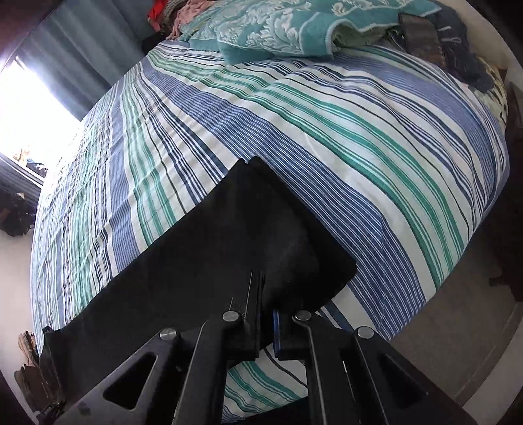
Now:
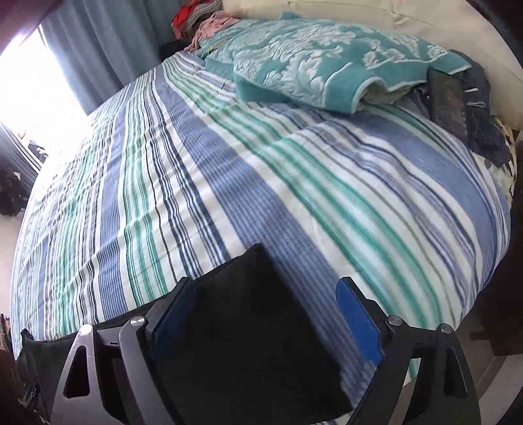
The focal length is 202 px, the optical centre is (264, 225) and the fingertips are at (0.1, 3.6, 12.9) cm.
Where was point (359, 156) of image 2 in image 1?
[340, 85]
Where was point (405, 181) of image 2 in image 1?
[385, 96]
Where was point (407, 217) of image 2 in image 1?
[392, 121]
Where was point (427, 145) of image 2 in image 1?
[405, 71]
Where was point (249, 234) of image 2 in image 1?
[249, 155]
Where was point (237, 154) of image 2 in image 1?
[230, 103]
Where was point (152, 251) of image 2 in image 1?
[161, 195]
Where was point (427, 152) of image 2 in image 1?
[405, 76]
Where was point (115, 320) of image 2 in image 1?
[128, 269]
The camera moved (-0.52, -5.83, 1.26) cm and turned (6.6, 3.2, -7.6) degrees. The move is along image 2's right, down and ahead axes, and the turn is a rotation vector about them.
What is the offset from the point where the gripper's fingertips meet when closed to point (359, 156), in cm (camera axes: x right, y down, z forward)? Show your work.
Match in image 1: (340, 85)
Lens distortion: too large to triangulate
Estimated depth ≈ 20.4 cm
Right of the camera ≈ 10.9 cm
Down from the camera ≈ -7.9 cm
Offset = (right, down, depth) − fingertips = (10.9, -7.9, 20.4) − (0.1, 3.6, 12.9) = (10.8, -11.5, 7.5) cm
Would the fingertips close on that exact spot? no
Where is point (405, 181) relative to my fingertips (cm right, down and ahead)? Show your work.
Match in image 1: (385, 96)
Lens distortion: too large to triangulate
Estimated depth ≈ 16.5 cm
Right of the camera ≈ 14.3 cm
Down from the camera ≈ -4.4 cm
Offset = (right, down, depth) − fingertips = (14.3, -4.4, 16.5) − (0.1, 3.6, 12.9) = (14.2, -8.0, 3.6) cm
Would the fingertips close on that exact spot? no
